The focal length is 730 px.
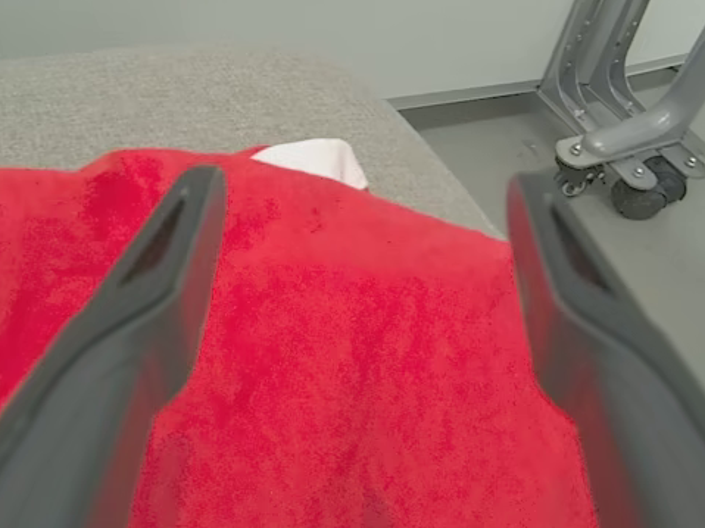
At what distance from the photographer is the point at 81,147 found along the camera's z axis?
0.315 metres

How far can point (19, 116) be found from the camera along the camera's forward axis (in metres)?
0.323

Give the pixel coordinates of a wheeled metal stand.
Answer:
[627,159]

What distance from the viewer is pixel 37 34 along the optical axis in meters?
0.587

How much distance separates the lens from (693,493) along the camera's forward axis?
6.4 cm

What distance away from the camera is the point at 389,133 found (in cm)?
36.9

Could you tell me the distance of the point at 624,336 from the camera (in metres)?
0.077

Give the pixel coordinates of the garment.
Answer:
[346,396]

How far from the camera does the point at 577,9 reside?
81.9 cm

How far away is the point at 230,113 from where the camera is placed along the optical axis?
0.352m
